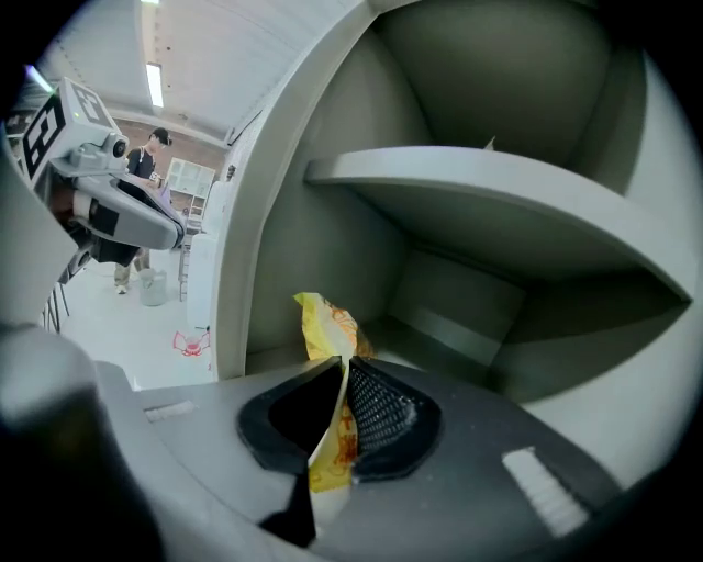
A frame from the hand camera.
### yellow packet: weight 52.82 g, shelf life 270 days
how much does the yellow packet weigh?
the yellow packet weighs 52.82 g.

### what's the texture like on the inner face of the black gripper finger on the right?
it has a fine grid of little raised bumps.

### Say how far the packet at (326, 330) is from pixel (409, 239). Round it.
32cm

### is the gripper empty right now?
no, it's holding a yellow wrapper.

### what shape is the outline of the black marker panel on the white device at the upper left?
square

